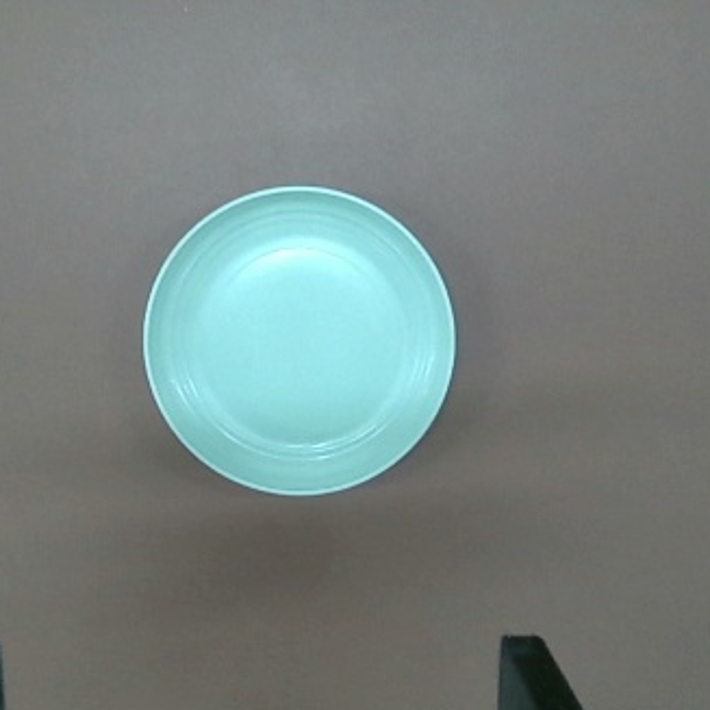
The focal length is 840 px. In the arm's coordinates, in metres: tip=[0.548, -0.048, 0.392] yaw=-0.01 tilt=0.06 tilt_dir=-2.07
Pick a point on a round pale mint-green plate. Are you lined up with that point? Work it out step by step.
Round pale mint-green plate: at (296, 313)
Where the gripper would land: (308, 345)
Offset right in the image ≈ -0.007 m
Offset up in the image ≈ 0.021 m
Image right, in the arm's axes = (cos(yaw), sin(yaw)) = (cos(-0.01), sin(-0.01)) = (1.000, -0.010)
Image up, in the arm's axes = (-sin(yaw), cos(yaw)) = (0.010, 1.000)
Move = offset right · image right + offset up · image up = -0.007 · (1.000, -0.010) + 0.021 · (0.010, 1.000) = (-0.007, 0.021) m
Goal = tip + move = (0.548, -0.048) + (-0.007, 0.021) = (0.541, -0.027) m
Distance to move = √((-0.007)² + 0.021²) = 0.022 m
Lined up (within 0.02 m)? 0.022 ≥ 0.02, so no
